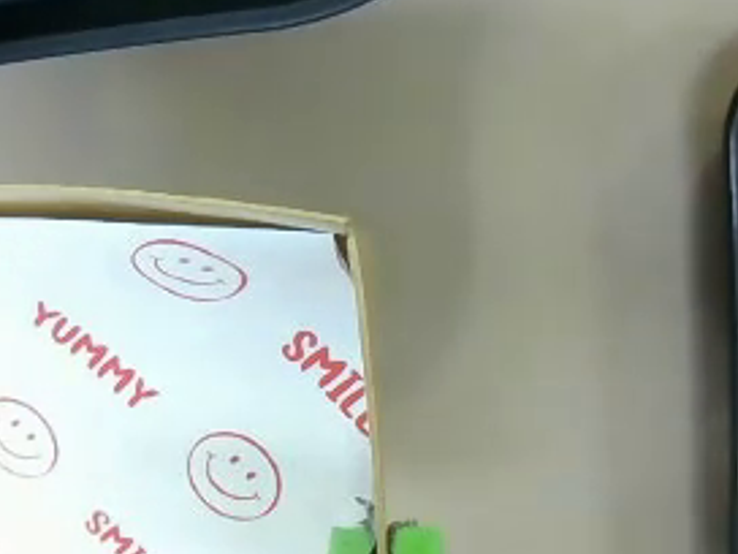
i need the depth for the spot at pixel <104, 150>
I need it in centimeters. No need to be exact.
Around 32 cm

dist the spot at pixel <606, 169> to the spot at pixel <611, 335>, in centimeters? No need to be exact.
Around 5 cm

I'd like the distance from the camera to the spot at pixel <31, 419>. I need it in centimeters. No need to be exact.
Around 16 cm

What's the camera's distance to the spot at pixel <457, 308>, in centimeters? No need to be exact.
Around 31 cm

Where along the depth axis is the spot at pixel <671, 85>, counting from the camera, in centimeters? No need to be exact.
Around 29 cm

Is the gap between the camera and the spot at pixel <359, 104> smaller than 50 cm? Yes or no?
Yes

